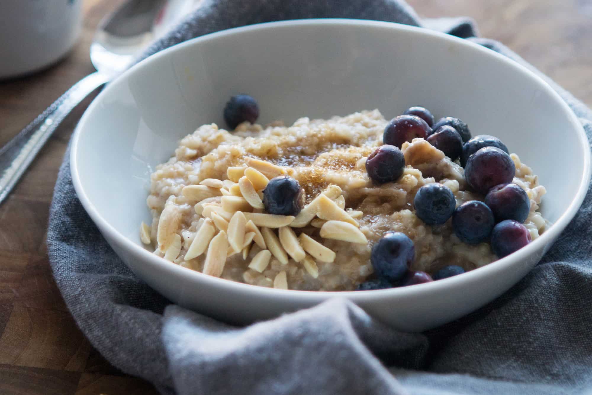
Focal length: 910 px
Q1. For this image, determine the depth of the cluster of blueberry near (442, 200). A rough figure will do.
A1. 29 cm, roughly.

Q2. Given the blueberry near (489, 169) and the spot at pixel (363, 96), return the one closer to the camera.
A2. The blueberry near (489, 169), it seems.

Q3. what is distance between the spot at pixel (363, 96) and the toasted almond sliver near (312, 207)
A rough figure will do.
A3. It comes to 11 cm.

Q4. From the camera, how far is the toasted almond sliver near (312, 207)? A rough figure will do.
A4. About 29 cm from the camera.

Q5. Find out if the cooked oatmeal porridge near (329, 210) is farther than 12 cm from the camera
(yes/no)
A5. yes

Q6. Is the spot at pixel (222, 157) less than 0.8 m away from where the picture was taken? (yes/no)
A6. yes

